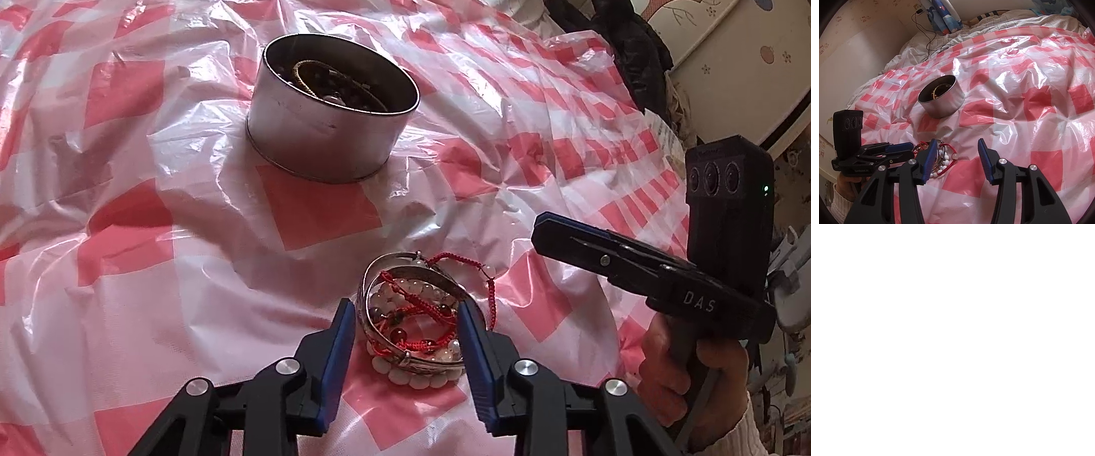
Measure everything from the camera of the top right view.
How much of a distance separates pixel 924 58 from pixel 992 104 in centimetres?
72.0

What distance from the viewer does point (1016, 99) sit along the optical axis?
0.155 metres

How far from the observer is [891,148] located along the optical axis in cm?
17.3

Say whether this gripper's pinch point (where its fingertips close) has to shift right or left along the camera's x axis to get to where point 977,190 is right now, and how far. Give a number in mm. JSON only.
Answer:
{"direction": "right", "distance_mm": 21}

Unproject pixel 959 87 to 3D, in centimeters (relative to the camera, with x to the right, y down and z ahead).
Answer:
(0.3, -5.9, 21.8)

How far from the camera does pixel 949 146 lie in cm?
17.2

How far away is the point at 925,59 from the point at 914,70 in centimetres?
16.0

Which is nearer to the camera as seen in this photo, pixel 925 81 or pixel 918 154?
pixel 918 154

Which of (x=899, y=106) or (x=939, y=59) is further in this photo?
(x=939, y=59)

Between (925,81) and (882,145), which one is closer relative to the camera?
(882,145)

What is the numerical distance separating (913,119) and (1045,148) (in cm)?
28.3

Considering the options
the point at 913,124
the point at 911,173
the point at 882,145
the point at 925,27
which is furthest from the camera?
the point at 925,27

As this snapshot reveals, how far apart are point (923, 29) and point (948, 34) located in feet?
0.970

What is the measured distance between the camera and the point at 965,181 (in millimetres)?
113

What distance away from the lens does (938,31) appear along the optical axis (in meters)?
0.685

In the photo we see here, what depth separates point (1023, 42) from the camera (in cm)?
25.7

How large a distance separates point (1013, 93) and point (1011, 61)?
0.131m

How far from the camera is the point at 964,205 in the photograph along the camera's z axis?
0.090 meters

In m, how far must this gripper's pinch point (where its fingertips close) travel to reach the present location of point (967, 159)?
0.033

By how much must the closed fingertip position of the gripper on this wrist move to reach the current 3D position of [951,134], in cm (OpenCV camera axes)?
(-1.2, -0.5, 5.3)

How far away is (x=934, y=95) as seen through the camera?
0.247 metres

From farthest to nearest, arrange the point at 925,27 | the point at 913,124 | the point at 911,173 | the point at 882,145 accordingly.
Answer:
the point at 925,27
the point at 913,124
the point at 882,145
the point at 911,173

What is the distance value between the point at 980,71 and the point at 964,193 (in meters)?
0.254

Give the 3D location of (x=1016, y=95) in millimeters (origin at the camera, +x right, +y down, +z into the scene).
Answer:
(98, -33, 156)

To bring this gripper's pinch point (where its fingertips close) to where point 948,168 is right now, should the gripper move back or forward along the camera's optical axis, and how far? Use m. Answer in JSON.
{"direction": "forward", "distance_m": 0.020}

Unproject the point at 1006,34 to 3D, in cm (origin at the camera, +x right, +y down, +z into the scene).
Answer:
(20.3, -33.9, 31.1)

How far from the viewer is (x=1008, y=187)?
1.95 inches
